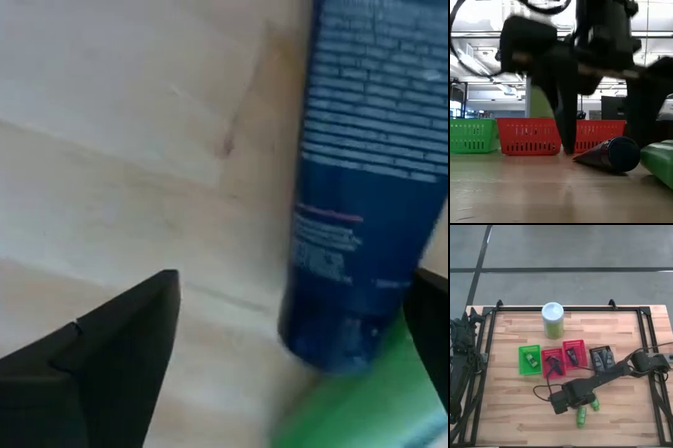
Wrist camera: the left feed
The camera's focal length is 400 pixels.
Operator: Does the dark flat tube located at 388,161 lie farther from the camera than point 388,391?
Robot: No
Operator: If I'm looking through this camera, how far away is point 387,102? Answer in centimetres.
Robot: 7.8 centimetres
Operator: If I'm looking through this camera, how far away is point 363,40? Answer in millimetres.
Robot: 76 millimetres
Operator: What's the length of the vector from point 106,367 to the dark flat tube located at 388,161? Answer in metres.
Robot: 0.065 metres
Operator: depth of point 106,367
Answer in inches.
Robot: 2.7 inches
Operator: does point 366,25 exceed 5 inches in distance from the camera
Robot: No
